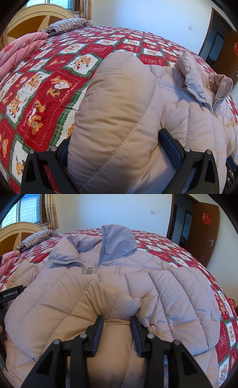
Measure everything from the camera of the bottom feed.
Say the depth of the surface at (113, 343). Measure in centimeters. 8.7cm
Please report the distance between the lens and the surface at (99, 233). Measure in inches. 21.5in
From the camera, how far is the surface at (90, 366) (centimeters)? 6.2cm
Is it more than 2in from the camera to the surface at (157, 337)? Yes
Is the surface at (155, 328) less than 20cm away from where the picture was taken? Yes
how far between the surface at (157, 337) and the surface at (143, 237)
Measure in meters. 0.635m
